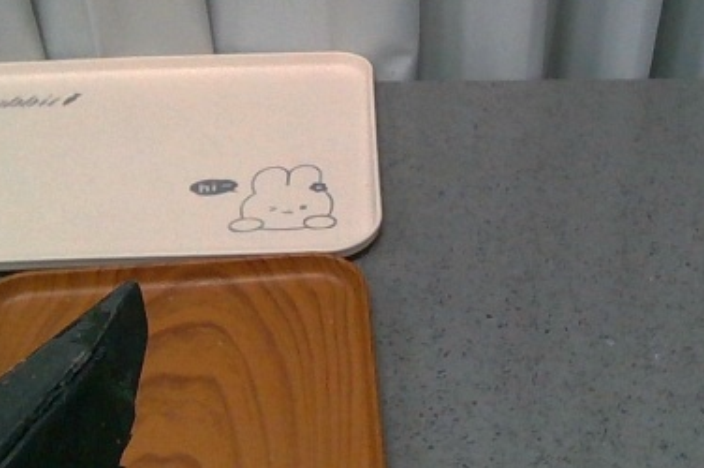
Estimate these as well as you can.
The orange-brown wood-grain tray @ (253, 461): how far in front of the fingers, along the direction the hand points? Answer in a sentence. -> The along-axis distance from the fingertips to the orange-brown wood-grain tray @ (253, 461) works out to 14 cm.
what sideways move puts the gripper in line with the orange-brown wood-grain tray @ (253, 461)? Answer in a sentence. -> Relative to the jaws, the side-to-side position of the orange-brown wood-grain tray @ (253, 461) is 6 cm to the left.
Using the camera on my hand, how far up or down is the orange-brown wood-grain tray @ (253, 461) from where I point? Answer in a sentence. -> In the gripper's frame, the orange-brown wood-grain tray @ (253, 461) sits relative to its pointing line, up or down, at 22 cm down.
